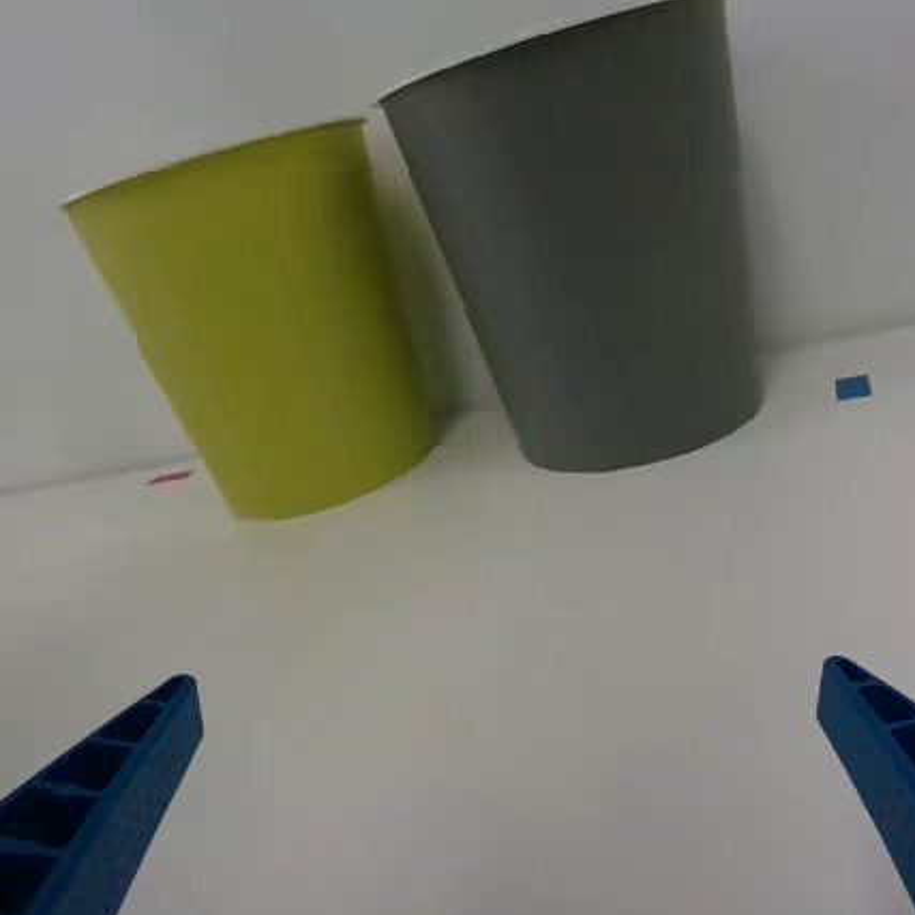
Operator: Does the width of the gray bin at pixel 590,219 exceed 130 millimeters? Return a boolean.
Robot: true
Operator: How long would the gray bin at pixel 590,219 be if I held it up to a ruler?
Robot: about 227 millimeters
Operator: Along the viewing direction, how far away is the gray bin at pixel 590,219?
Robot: about 422 millimeters
